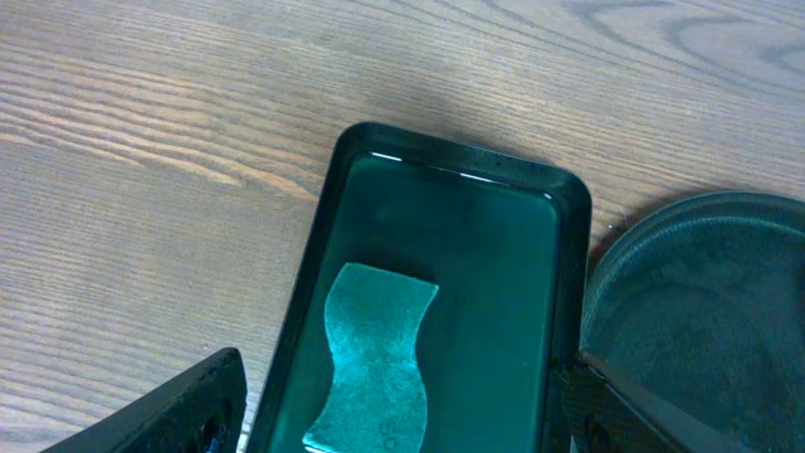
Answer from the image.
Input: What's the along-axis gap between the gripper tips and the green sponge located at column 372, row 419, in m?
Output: 0.099m.
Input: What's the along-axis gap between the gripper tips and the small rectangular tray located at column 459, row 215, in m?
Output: 0.222m.
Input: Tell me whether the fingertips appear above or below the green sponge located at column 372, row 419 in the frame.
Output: Above.
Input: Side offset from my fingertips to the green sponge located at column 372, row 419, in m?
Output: 0.019m left.
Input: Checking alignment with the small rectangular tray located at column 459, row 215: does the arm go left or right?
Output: Right.
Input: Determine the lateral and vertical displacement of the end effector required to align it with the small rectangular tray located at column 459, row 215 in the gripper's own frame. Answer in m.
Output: 0.042m right; 0.061m down.
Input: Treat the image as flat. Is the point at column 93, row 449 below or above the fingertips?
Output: Below.
